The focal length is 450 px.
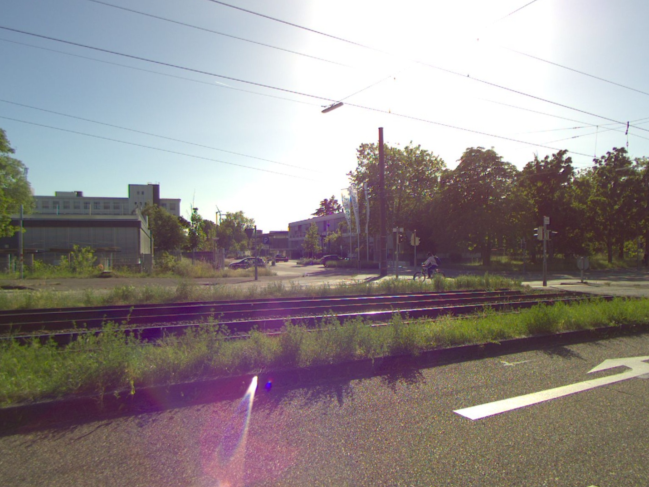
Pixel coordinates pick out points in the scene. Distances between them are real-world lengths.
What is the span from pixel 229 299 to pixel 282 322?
3802 mm

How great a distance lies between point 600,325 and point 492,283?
10.8m

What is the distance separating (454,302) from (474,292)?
17.2 ft

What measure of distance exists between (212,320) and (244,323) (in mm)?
610

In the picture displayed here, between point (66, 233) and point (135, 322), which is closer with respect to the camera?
point (135, 322)

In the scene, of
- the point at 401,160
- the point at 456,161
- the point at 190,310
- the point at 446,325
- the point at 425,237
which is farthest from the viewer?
the point at 401,160

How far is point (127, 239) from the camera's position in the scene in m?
43.6

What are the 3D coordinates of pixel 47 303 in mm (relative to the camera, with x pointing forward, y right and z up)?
(10438, -6570, -1365)

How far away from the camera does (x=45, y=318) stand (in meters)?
9.30

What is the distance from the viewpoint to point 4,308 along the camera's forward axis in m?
9.81

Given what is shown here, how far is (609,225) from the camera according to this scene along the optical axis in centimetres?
5417

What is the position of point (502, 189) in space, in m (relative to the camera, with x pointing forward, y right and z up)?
(49.44, 19.51, 5.75)

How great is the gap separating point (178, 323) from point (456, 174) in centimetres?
4468

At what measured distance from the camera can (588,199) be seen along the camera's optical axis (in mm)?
47932

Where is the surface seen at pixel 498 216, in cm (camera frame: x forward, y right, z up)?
(4809, 1852, 279)

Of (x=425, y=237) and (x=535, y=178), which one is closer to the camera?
(x=535, y=178)

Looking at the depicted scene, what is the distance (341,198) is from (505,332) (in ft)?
174

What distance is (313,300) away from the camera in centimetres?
1322

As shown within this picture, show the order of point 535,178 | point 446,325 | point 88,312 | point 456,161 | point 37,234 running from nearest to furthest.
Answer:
1. point 446,325
2. point 88,312
3. point 37,234
4. point 535,178
5. point 456,161

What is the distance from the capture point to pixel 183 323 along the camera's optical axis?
8269 mm

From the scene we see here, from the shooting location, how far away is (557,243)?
55.5 metres

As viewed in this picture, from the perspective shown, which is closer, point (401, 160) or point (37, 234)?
point (37, 234)

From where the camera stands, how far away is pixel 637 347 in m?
7.14
